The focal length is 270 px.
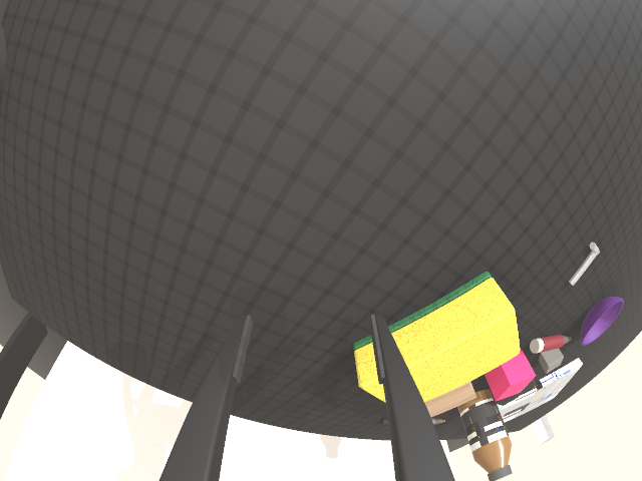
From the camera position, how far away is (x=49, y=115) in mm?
93

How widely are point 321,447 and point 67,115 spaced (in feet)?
2.527

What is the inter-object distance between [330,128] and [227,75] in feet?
0.172

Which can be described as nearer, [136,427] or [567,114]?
[567,114]

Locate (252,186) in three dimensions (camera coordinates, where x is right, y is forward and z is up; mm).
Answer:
(-33, 128, 26)

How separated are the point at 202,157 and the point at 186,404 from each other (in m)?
0.584

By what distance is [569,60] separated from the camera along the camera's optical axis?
8.6cm

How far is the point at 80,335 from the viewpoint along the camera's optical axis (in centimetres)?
19.9

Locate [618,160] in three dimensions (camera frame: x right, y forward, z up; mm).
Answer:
(234, 116, 63)

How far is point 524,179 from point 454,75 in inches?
3.00

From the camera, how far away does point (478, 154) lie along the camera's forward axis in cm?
12.1

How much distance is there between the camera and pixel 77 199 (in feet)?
0.405

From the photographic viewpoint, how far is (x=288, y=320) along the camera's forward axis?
179 millimetres

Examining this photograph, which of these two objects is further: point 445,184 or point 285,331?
point 285,331

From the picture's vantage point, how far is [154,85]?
97 mm

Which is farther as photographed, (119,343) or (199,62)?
(119,343)

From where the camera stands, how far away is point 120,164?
0.116 m
